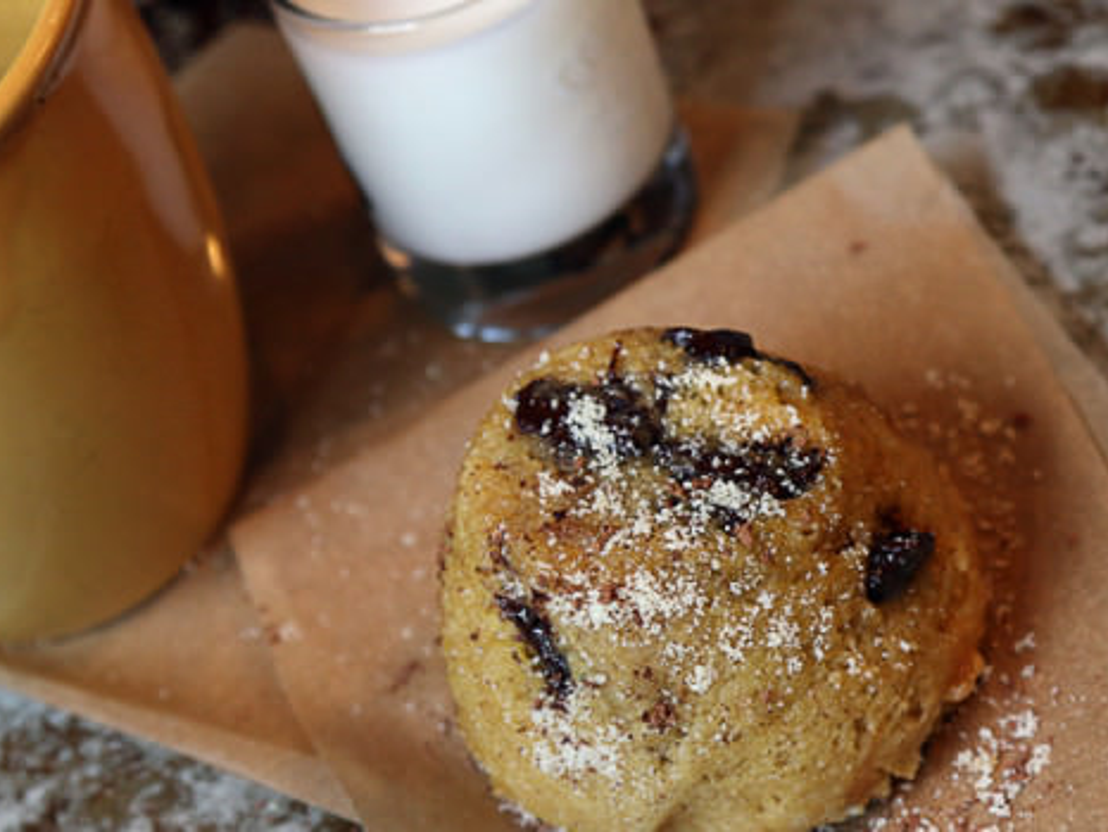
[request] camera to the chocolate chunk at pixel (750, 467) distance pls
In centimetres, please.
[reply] 25.7 cm
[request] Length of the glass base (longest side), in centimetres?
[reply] 4.2 cm
